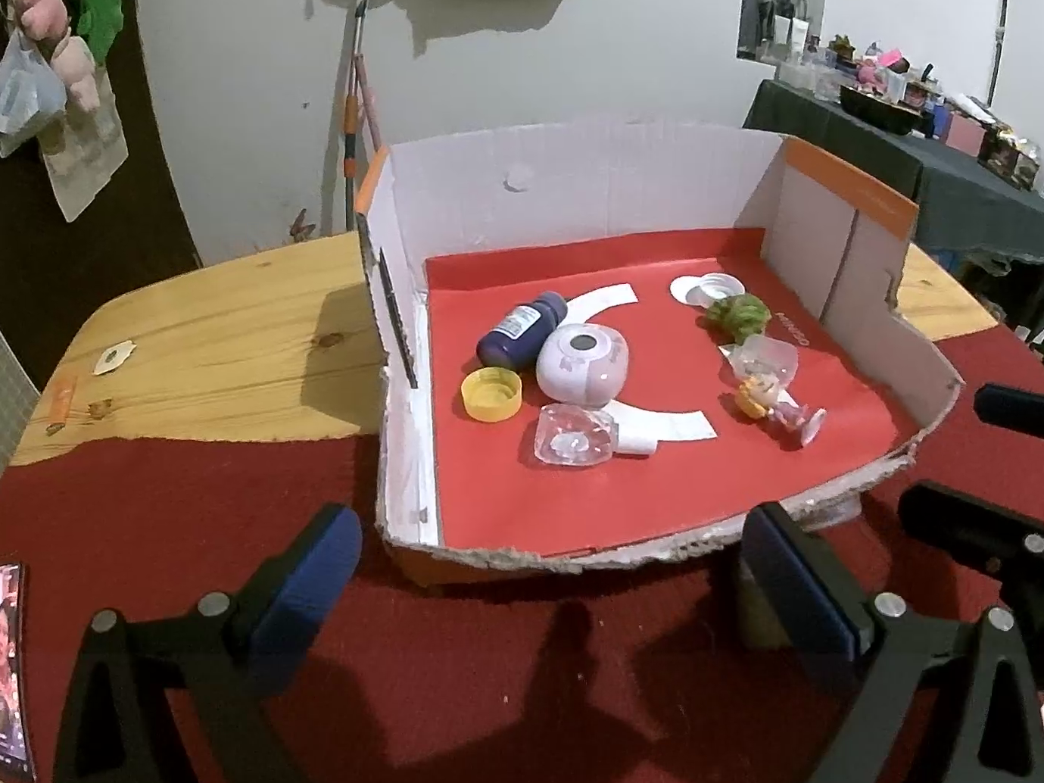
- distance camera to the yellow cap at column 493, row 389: 23.4 cm
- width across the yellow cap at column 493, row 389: 3.0 cm
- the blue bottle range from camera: 23.6 cm
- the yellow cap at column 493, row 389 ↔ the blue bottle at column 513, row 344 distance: 2.5 cm
